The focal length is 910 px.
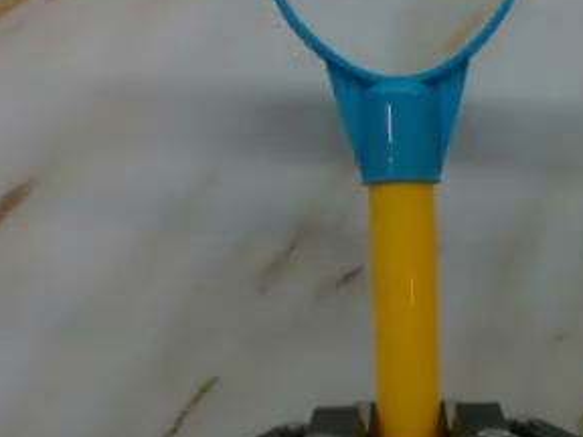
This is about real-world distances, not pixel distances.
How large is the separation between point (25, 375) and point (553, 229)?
166 mm

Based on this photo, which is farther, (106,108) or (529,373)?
(106,108)

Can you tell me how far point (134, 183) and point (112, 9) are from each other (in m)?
0.059

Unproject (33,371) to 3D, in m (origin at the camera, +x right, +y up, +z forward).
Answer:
(-0.076, -0.045, 0.292)

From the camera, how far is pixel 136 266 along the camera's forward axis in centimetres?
29.4

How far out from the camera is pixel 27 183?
11.90 inches

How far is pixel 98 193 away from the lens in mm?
299

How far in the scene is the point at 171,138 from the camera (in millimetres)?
299

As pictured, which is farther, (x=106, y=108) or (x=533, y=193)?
(x=106, y=108)

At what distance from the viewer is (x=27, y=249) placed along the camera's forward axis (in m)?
0.299

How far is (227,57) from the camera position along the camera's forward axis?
301 mm

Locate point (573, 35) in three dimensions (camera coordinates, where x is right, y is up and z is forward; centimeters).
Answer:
(9.2, 6.0, 28.7)

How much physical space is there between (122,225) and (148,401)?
0.179ft

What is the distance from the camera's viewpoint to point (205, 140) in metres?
0.298

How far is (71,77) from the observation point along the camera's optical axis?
1.004ft

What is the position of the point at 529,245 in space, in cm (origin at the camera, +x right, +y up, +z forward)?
(7.4, -0.9, 27.9)

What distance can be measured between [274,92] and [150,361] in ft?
0.300

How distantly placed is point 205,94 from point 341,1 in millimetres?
53

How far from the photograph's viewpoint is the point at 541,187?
281mm

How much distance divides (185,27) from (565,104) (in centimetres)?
12.7
